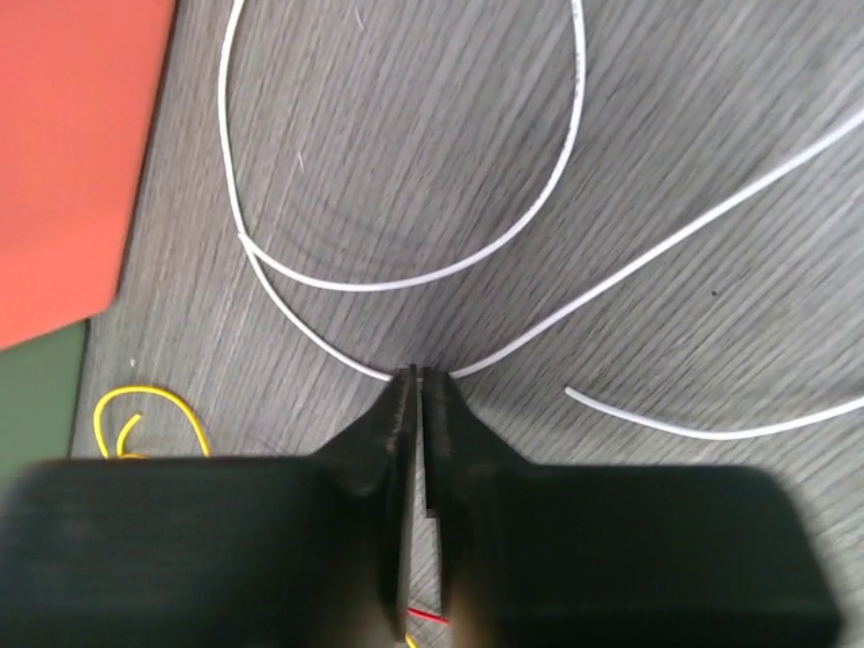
<question>Estimate the distance between the fingertips and the orange tray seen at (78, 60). No need to be exact.</question>
<answer>12cm.</answer>
